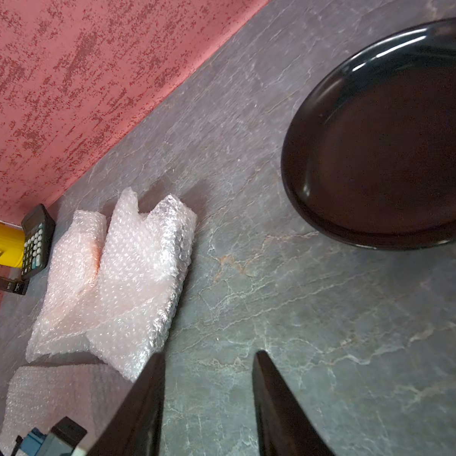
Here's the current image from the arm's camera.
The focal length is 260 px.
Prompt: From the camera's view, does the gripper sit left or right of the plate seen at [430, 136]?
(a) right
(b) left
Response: (b) left

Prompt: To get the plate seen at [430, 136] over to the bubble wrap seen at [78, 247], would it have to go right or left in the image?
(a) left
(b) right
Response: (a) left

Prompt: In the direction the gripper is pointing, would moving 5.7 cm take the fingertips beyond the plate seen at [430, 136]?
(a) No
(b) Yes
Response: (a) No

